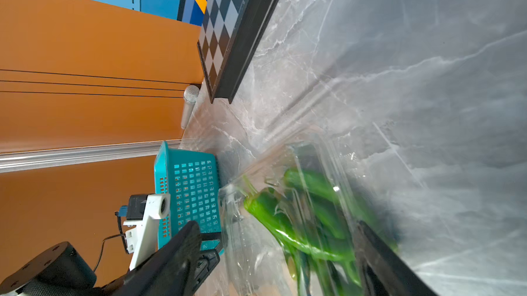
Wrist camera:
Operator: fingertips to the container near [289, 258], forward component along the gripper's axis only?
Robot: 6.7 centimeters
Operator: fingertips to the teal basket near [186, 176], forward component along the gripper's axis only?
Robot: 24.3 centimeters
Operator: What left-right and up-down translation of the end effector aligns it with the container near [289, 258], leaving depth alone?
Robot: right: 1.5 centimeters, down: 13.4 centimeters
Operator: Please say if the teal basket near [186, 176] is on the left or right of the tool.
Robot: left
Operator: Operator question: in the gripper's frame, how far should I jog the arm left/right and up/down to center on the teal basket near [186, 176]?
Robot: left: 18.1 centimeters, down: 18.5 centimeters
